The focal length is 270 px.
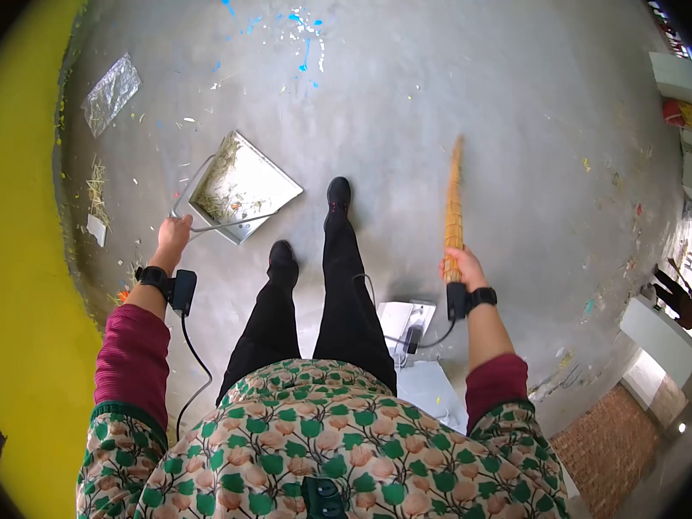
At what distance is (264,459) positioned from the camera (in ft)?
0.479

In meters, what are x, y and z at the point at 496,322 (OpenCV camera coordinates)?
(0.251, 0.104, 0.384)

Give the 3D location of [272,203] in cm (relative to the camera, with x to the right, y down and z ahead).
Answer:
(-27.7, -21.2, 96.2)

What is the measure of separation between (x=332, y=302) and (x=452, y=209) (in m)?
0.399

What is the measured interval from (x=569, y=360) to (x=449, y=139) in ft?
8.363

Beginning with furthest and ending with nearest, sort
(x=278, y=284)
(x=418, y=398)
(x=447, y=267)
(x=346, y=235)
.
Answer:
(x=418, y=398)
(x=346, y=235)
(x=278, y=284)
(x=447, y=267)

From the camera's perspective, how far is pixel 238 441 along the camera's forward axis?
0.157 metres

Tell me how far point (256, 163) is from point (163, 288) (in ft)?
2.278

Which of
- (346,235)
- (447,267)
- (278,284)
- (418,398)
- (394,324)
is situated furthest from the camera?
(394,324)

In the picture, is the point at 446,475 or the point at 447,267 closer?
the point at 446,475

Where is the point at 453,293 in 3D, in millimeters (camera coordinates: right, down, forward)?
(187, 58, 433)

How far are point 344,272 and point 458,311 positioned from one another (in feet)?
1.079

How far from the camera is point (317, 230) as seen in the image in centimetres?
104.5

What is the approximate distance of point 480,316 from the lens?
40.5cm

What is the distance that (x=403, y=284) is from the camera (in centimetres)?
123.3

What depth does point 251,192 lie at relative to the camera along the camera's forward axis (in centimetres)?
93.7

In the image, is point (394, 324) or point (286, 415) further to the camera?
point (394, 324)

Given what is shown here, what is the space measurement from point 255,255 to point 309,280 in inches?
10.26

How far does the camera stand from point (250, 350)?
0.468 meters

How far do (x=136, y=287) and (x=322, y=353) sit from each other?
1.299ft

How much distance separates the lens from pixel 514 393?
0.265m

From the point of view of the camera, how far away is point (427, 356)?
1.382 m

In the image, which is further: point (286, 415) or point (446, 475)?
point (286, 415)
